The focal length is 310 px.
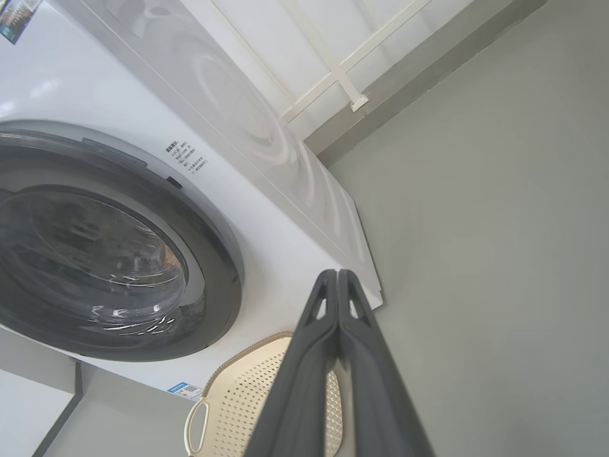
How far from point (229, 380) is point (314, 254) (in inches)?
13.92

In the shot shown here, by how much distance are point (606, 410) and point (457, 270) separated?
271 millimetres

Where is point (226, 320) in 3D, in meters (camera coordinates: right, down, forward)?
(-0.129, 0.154, 0.528)

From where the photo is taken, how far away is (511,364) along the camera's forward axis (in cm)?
39.0

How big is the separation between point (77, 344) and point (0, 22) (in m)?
0.508

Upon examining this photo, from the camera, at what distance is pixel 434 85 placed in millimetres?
970

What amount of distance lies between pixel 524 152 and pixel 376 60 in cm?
72.9

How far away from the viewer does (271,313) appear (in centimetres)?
59.2

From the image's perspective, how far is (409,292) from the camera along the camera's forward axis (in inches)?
22.88

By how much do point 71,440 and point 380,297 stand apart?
154.3cm

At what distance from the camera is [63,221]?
0.486m

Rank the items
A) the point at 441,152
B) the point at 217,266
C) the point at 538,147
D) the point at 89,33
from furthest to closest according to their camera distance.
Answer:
the point at 441,152 > the point at 538,147 > the point at 217,266 > the point at 89,33

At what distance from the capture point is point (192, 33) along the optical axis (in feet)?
1.842

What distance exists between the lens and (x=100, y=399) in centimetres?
132.0

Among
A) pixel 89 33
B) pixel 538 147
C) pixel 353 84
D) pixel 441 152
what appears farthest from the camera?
pixel 353 84

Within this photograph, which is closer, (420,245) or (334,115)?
(420,245)

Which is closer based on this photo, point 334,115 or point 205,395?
point 205,395

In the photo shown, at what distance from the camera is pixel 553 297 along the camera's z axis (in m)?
0.401

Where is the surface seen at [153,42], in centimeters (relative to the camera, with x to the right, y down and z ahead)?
(-20.4, -25.2, 42.8)

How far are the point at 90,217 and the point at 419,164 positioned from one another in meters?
0.707

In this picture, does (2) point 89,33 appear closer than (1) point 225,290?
Yes

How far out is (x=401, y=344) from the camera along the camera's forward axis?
52.9 cm

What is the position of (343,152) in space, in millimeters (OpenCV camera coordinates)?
(137, -272, 1104)
